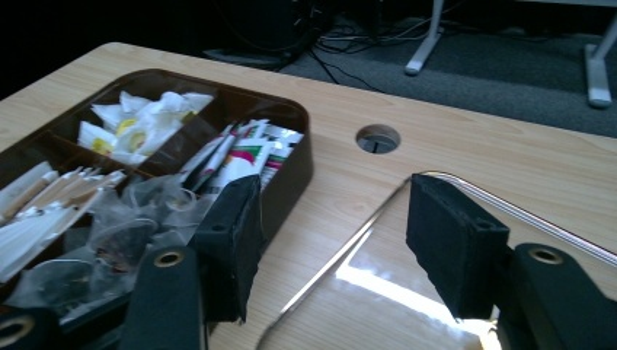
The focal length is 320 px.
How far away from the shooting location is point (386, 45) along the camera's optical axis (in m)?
1.82

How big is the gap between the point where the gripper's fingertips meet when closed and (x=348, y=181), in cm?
20.6

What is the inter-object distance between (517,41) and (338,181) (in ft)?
6.38

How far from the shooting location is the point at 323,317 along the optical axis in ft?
0.76

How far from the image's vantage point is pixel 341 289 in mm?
244

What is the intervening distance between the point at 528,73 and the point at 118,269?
72.70 inches

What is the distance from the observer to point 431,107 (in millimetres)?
386

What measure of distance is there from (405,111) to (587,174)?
0.612 feet

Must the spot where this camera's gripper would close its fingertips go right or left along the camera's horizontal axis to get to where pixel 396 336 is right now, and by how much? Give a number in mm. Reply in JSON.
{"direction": "right", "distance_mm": 53}

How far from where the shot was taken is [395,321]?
0.23 meters

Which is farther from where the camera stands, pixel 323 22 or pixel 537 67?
pixel 323 22

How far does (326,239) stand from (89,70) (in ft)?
1.66

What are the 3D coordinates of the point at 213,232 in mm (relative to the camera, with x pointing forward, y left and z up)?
(68, 20, -12)

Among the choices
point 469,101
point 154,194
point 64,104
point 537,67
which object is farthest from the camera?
point 537,67

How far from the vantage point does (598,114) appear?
4.201 feet

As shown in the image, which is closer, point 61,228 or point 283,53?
point 61,228

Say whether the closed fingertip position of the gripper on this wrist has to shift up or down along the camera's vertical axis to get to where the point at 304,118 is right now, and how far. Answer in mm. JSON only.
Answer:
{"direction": "up", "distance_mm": 58}

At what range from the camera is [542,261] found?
2.45 inches

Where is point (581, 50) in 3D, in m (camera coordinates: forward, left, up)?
(1.604, -1.394, 0.634)

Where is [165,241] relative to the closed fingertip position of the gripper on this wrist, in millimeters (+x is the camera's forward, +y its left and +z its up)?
(112, 110, -41)

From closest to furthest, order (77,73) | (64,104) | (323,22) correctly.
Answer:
(64,104) → (77,73) → (323,22)

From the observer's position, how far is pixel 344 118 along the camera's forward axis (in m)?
0.38

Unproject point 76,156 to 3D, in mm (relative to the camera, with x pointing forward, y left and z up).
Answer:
(322, 237, 18)

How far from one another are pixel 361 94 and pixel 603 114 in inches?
56.24

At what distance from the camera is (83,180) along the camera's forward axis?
0.29 metres

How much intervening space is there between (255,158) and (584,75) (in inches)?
72.57
